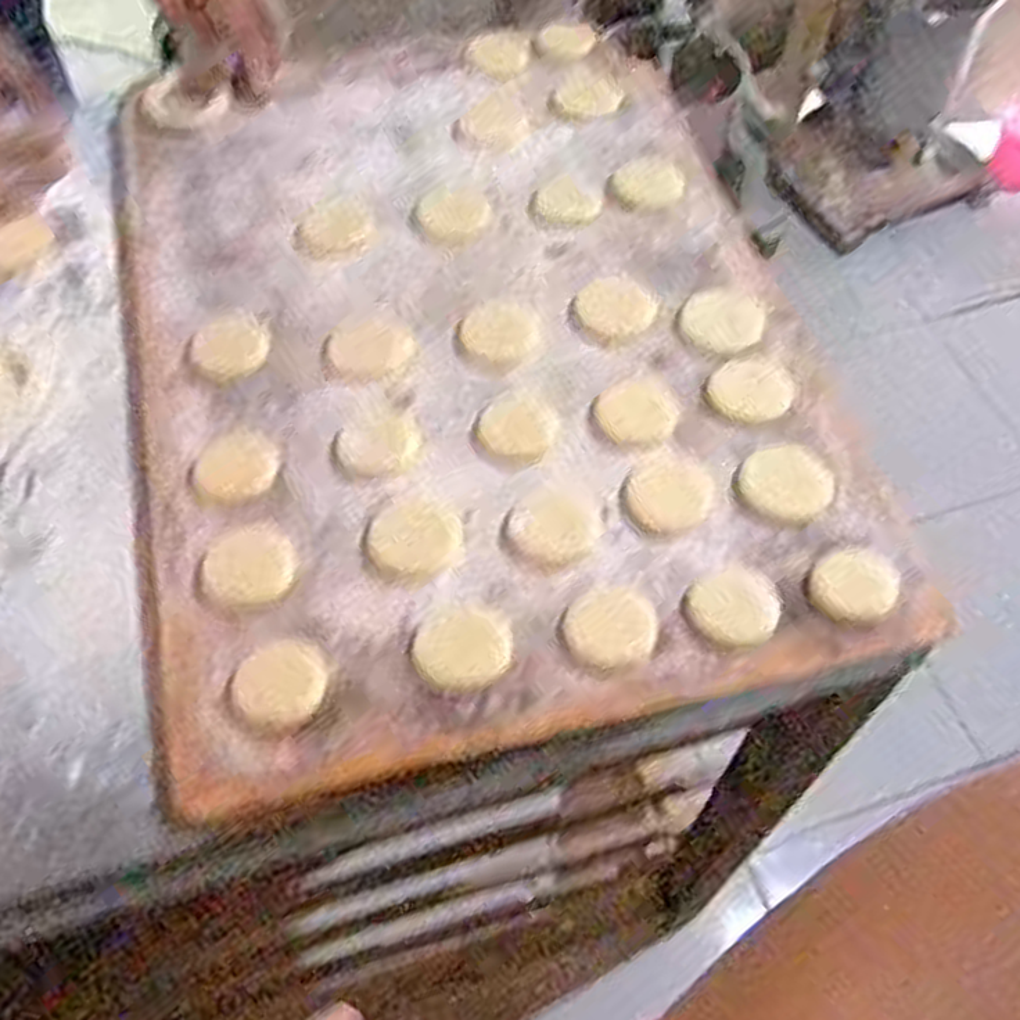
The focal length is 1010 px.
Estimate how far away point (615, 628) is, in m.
0.56
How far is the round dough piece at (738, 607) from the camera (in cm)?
56.4
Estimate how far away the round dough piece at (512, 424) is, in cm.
63.1
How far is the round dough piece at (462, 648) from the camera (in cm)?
55.1
